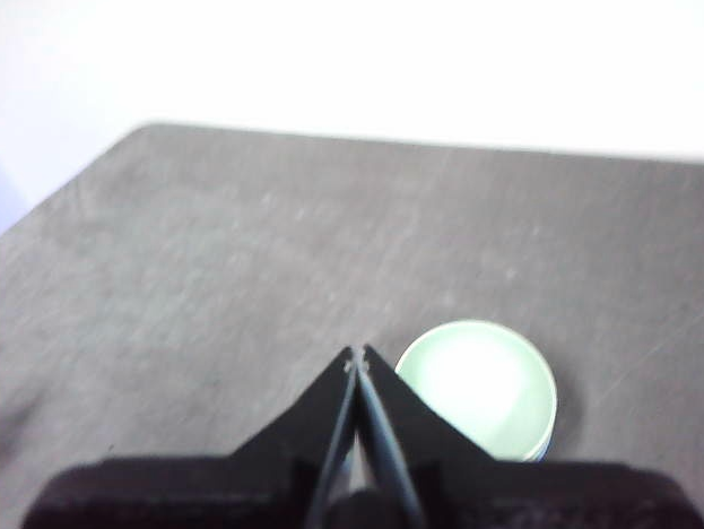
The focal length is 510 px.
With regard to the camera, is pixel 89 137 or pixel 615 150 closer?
pixel 615 150

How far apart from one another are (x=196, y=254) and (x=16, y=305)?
258mm

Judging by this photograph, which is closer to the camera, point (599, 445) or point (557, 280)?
point (599, 445)

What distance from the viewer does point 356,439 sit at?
0.449ft

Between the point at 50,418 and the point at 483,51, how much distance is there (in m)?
0.71

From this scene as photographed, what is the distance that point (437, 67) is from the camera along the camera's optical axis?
73.7 centimetres

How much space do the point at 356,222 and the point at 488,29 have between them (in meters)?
0.31

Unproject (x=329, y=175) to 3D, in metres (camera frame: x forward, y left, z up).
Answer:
(0.814, 0.036, 0.142)

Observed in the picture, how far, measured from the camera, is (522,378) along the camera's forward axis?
47.7cm

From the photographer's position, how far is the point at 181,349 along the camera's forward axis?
2.034 ft

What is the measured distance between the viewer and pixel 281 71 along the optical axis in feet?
2.76

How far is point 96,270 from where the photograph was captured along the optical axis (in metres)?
0.75

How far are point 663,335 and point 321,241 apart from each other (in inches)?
16.55

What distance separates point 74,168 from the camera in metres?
1.15

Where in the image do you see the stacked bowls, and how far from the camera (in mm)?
(477,390), 516 mm

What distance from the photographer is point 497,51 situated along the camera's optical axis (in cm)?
69.1

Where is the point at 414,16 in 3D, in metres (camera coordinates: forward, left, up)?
(0.699, -0.085, 0.341)

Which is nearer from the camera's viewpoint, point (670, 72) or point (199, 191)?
point (670, 72)
